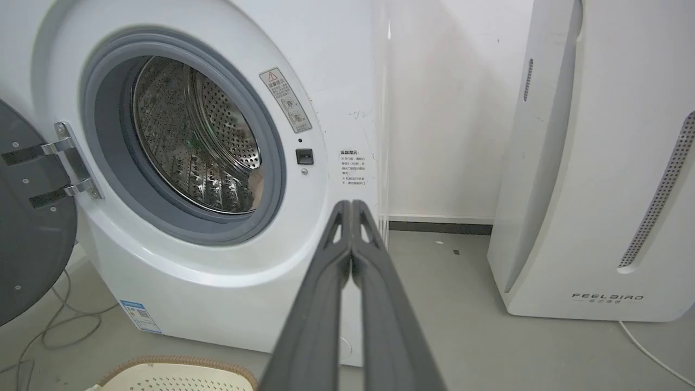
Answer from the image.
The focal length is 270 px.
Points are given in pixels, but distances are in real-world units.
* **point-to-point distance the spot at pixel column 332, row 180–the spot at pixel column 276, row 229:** 14.9 cm
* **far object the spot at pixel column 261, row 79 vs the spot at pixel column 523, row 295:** the spot at pixel column 523, row 295
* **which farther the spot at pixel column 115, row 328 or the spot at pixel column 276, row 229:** the spot at pixel column 115, row 328
